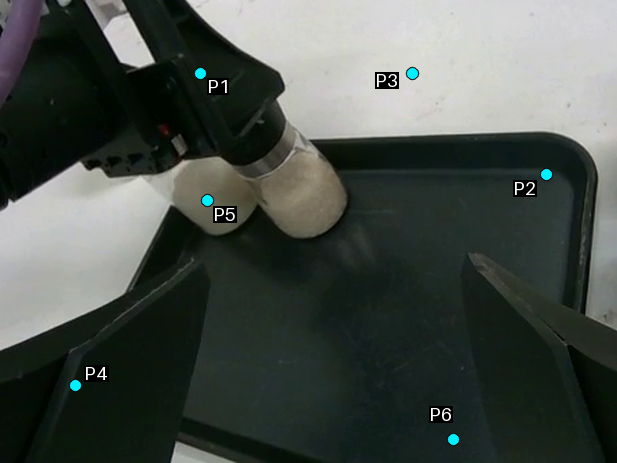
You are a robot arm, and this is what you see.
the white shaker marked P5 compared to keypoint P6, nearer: keypoint P6
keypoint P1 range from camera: 25 cm
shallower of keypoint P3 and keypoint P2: keypoint P2
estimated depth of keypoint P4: 8 cm
